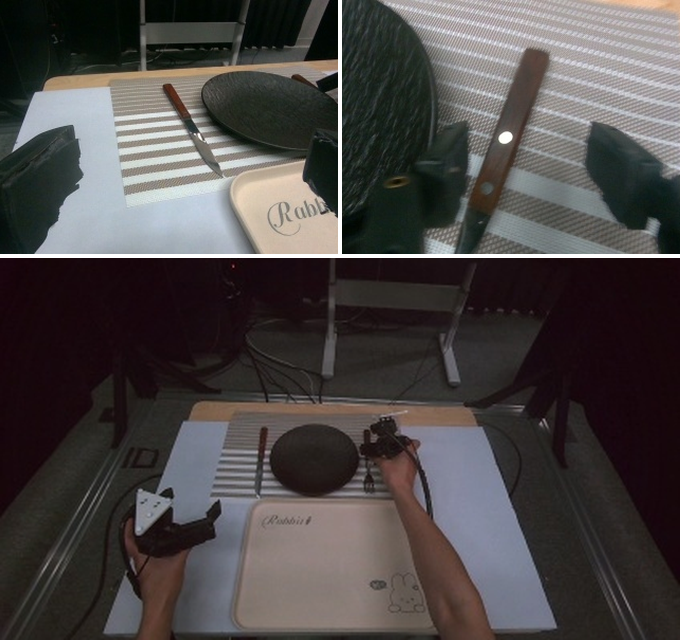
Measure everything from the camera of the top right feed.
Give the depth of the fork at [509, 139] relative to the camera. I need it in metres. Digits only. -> 0.119
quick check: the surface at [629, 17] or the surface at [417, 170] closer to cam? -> surface at [417, 170]
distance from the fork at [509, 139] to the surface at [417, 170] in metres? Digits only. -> 0.057
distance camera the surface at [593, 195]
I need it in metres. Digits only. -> 0.116
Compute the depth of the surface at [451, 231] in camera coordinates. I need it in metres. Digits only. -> 0.110
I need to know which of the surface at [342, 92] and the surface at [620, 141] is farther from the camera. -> surface at [342, 92]
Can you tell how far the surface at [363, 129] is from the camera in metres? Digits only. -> 0.118
